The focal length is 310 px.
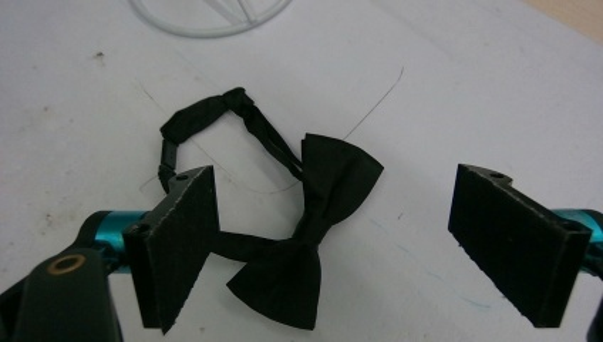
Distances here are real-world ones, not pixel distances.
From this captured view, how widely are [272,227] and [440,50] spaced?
0.166 meters

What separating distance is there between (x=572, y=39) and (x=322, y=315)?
251mm

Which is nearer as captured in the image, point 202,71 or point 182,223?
point 182,223

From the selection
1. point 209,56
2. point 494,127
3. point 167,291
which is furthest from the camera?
point 209,56

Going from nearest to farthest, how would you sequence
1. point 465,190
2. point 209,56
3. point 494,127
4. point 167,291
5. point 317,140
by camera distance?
point 167,291, point 465,190, point 317,140, point 494,127, point 209,56

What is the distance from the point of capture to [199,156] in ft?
0.618

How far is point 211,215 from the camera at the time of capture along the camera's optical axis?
0.318ft

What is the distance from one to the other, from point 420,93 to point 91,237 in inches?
7.62

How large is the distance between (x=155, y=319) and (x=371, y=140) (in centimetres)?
15.4

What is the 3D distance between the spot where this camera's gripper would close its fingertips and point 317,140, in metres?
0.059

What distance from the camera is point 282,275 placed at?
0.153 metres

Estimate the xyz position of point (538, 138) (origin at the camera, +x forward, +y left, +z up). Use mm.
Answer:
(190, -147, 19)

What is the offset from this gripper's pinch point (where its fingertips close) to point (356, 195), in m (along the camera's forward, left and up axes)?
(0.053, -0.020, -0.007)

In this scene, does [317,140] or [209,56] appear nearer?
[317,140]

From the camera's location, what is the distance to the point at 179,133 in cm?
18.5

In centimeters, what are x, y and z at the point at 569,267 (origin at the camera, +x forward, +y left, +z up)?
(6.5, -5.7, -2.1)

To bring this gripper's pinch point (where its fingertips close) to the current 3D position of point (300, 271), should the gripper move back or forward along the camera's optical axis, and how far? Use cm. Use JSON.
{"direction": "forward", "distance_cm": 4.1}

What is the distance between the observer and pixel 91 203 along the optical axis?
0.586 feet

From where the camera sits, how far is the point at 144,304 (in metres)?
0.066

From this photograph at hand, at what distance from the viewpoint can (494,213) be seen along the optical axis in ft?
0.272

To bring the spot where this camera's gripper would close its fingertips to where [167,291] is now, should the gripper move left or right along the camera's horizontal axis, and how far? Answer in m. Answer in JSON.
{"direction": "left", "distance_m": 0.039}

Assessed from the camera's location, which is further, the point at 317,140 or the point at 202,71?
the point at 202,71

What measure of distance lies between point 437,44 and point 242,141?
0.151 meters

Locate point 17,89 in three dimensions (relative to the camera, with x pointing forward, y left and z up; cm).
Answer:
(20.6, 19.0, 5.4)

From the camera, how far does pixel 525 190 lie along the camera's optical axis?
0.588ft

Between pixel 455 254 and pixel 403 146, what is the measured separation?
6.8 centimetres

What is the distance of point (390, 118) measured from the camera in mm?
196
